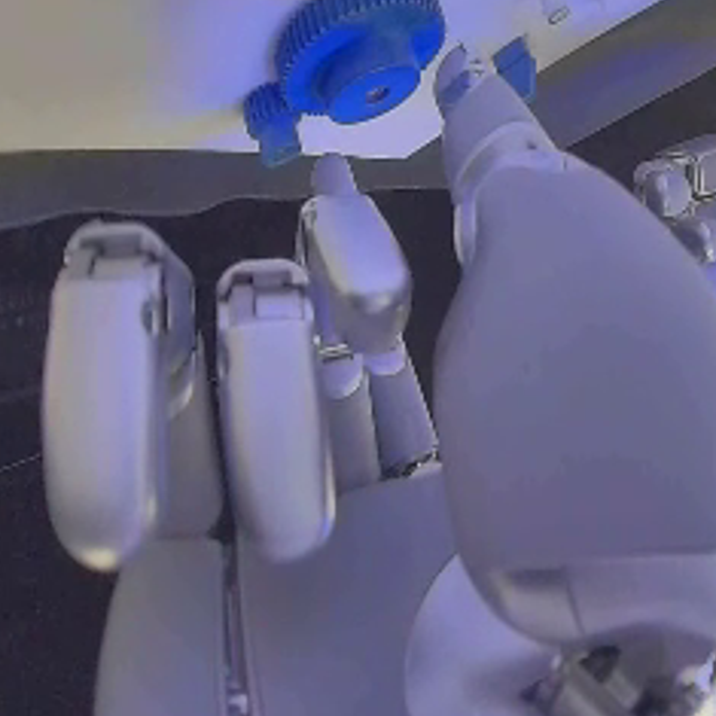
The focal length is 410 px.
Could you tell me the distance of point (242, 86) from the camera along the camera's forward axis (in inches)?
5.16

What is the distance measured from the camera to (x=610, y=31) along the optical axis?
0.180 metres

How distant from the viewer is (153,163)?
15.7 centimetres

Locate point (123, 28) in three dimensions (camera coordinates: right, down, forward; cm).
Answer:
(-6.5, -6.2, 8.4)

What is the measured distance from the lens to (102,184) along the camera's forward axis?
15.7 centimetres

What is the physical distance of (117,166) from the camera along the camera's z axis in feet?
0.489

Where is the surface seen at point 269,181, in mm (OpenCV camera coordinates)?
(-54, -80, 231)

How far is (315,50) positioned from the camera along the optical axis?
10.7 centimetres

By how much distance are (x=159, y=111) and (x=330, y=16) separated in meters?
0.067

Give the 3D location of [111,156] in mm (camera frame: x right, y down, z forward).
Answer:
(-101, -56, 141)

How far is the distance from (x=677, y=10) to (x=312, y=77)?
0.248 meters

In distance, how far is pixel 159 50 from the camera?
0.319 ft

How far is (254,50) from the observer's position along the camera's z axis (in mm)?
114

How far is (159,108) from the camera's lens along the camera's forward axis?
0.123 metres
